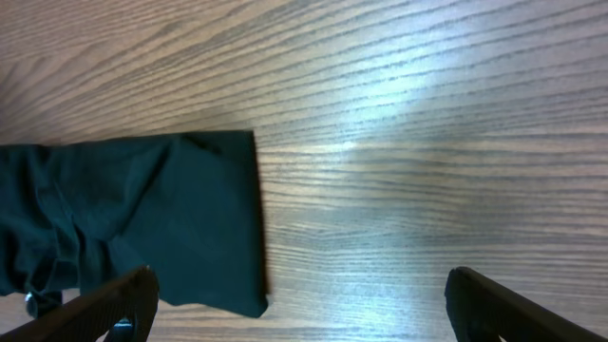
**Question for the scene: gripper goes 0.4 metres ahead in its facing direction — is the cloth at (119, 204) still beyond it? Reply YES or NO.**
NO.

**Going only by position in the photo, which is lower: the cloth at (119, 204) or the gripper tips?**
In the photo, the gripper tips appear lower than the cloth at (119, 204).

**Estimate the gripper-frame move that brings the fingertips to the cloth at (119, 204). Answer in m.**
In the end effector's frame, the offset from the fingertips to the cloth at (119, 204) is 0.183 metres left, 0.088 metres down and 0.190 metres forward.

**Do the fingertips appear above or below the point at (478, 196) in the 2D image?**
The fingertips appear below the point at (478, 196) in the 2D image.

